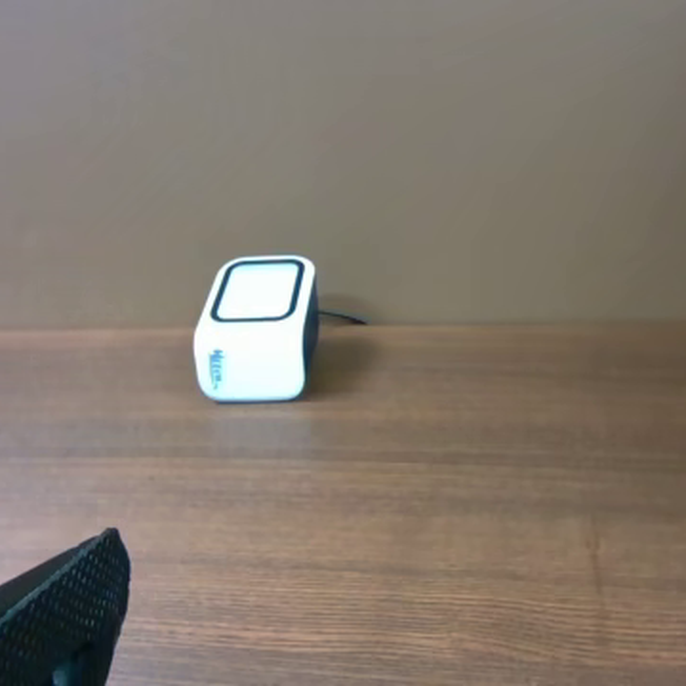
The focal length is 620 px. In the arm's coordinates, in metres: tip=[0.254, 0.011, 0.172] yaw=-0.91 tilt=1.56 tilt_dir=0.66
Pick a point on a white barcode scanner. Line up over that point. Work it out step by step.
White barcode scanner: at (256, 330)
Spot straight below the gripper: below the image
Offset right in the image ≈ -0.143 m
Offset up in the image ≈ 0.378 m
Image right, in the arm's axes = (cos(yaw), sin(yaw)) = (cos(-0.91), sin(-0.91)) = (0.614, -0.790)
Image up, in the arm's axes = (-sin(yaw), cos(yaw)) = (0.790, 0.614)
Move = offset right × image right + offset up × image up = -0.143 × (0.614, -0.790) + 0.378 × (0.790, 0.614) = (0.211, 0.345) m
Goal = tip + move = (0.254, 0.011) + (0.211, 0.345) = (0.465, 0.356) m
Distance to move = √(0.211² + 0.345²) = 0.404 m
Already lined up (within 0.02 m)? 0.404 ≥ 0.02, so no
